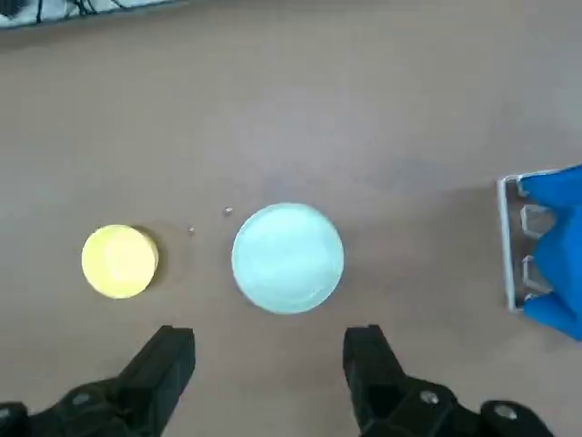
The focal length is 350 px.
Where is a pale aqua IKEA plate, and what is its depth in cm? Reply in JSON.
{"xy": [286, 258], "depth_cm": 59.8}
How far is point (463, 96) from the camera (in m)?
0.568
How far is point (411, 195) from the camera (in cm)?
58.6
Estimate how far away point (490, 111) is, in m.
0.570
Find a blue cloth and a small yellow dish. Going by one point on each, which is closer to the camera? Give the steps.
Blue cloth: pixel (556, 246), depth ~ 47.0 cm
Small yellow dish: pixel (118, 261), depth ~ 59.8 cm
Depths: 47.0 < 59.8
Closer to the camera: blue cloth
